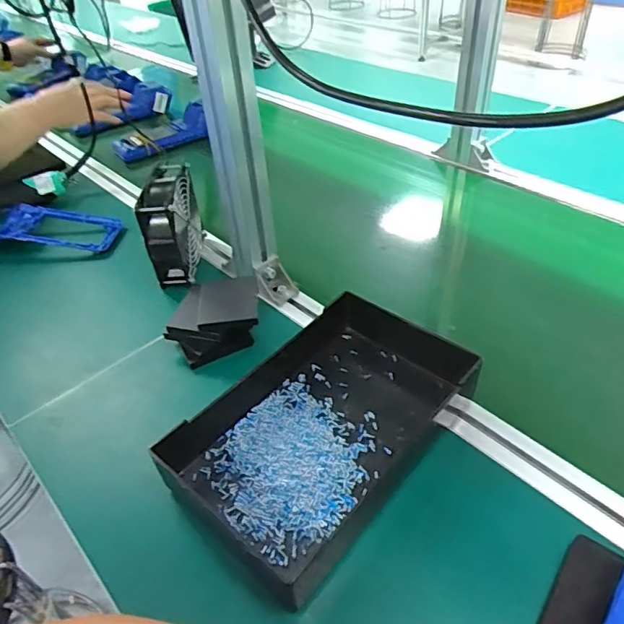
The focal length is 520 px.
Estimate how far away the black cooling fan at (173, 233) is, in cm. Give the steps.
Edges: (156, 166), (183, 285)
Real span ≈ 15.5 cm
Span in the image = √((183 - 156)² + (285 - 166)²) = 122 px
Depth = focal length × real span / span in the image = 520 × 15.5 / 122 = 66.1 cm
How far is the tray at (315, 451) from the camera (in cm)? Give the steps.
Edges: (237, 556), (452, 342)
Real span ≈ 27.6 cm
Span in the image = √((452 - 237)² + (556 - 342)²) = 303 px
Depth = focal length × real span / span in the image = 520 × 27.6 / 303 = 47.4 cm
